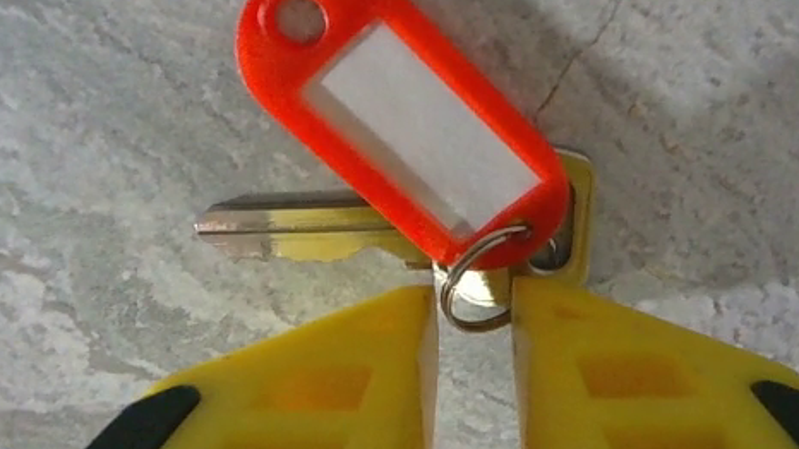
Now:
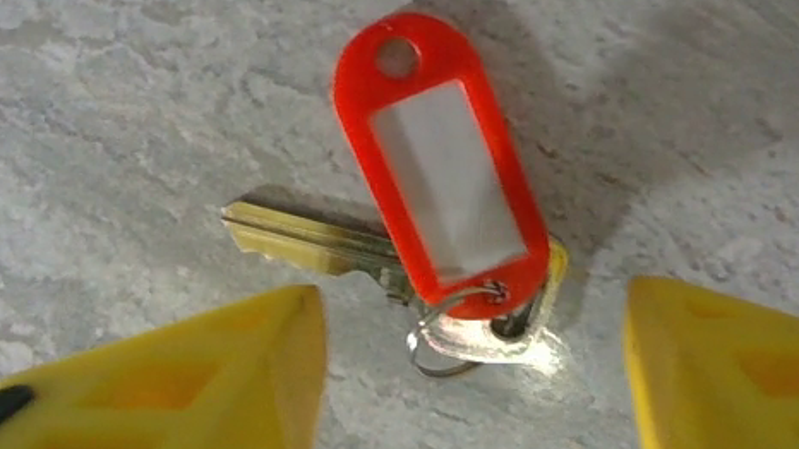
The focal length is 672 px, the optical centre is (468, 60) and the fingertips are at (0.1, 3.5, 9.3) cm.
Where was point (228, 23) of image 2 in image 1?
out of view
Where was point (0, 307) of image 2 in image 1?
[12, 235]
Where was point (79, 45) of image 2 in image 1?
out of view
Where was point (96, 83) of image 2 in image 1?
out of view
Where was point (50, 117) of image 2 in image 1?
[101, 27]
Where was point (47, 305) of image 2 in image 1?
[68, 239]
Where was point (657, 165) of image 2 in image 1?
[778, 176]
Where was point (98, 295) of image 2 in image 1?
[131, 235]
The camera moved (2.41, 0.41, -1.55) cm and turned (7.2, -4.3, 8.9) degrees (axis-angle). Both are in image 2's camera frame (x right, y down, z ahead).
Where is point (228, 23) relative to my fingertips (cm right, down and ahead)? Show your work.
Same point in image 1: out of view, so can't triangulate
Depth by eye ~ 9.5 cm
Right of the camera = (x - centre x) * depth / focal length = (228 - 468) * 9.5 / 672 = -3.4 cm
Down from the camera = (y - centre y) * depth / focal length = (23 - 60) * 9.5 / 672 = -0.5 cm
From the fingertips = (right, down, depth) - fingertips = (-3.4, -0.5, 9.5) - (0.1, 3.5, 9.3) = (-3.5, -4.0, 0.2) cm
Would the fingertips close on that exact spot? no
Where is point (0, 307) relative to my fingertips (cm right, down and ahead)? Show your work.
Same point in image 1: (12, 235)
Lens distortion: small
With the camera's turn undone = (12, 235) rotated by (-7.2, 4.3, -8.9) degrees = (101, 384)
Disparity in x = 101 - 0 = 101 px
Pixels from centre = 101 - 468 = -367 px
Depth = (focal length * move right - pixels from centre * move ahead) / disparity = (672 * 2.41 - (-367) * (-1.55)) / 101 = (1619.52 - 568.85) / 101 = 1050.67 / 101 = 10.4 cm
Right of the camera = (x - centre x) * depth / focal length = (0 - 468) * 10.4 / 672 = -7.2 cm
Down from the camera = (y - centre y) * depth / focal length = (307 - 60) * 10.4 / 672 = 3.8 cm
From the fingertips = (right, down, depth) - fingertips = (-7.2, 3.8, 10.4) - (0.1, 3.5, 9.3) = (-7.3, 0.3, 1.1) cm
Would the fingertips close on that exact spot? no
